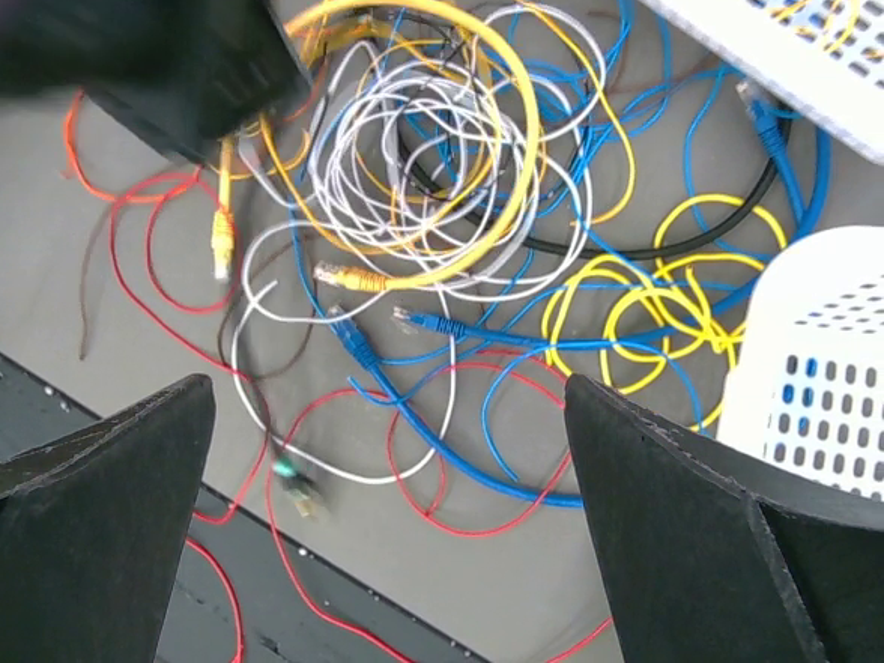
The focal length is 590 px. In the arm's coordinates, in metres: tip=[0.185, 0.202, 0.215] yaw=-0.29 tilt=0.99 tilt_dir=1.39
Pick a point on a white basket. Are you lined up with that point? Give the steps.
White basket: at (835, 87)
Going straight down, the gripper lands at: (449, 378)
Gap right in the image: about 0.157 m
Gap up in the image: about 0.111 m
Image right, in the arm's axes = (cos(yaw), sin(yaw)) = (cos(-0.29), sin(-0.29)) = (0.958, -0.286)
Image up, in the arm's axes = (-sin(yaw), cos(yaw)) = (0.286, 0.958)
Move = gap right * image right + gap up * image up = 0.157 * (0.958, -0.286) + 0.111 * (0.286, 0.958) = (0.182, 0.061) m
Goal = tip + move = (0.185, 0.202) + (0.182, 0.061) = (0.367, 0.263) m
Distance to move = sqrt(0.182^2 + 0.061^2) = 0.192 m
Lined up (within 0.02 m)? 0.192 >= 0.02, so no
